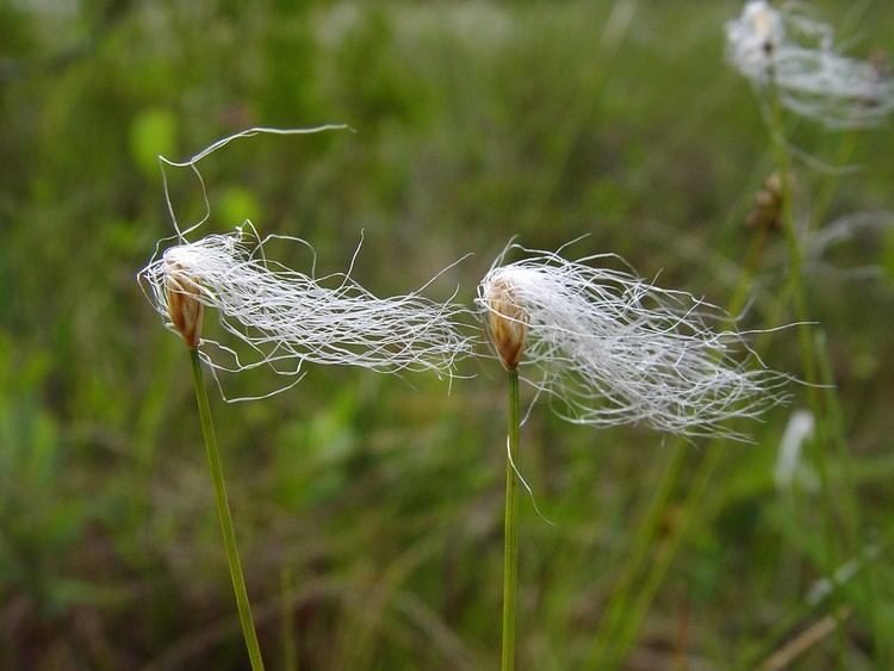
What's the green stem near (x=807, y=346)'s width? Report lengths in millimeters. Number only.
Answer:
1
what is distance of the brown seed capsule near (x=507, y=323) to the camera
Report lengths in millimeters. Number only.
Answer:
102
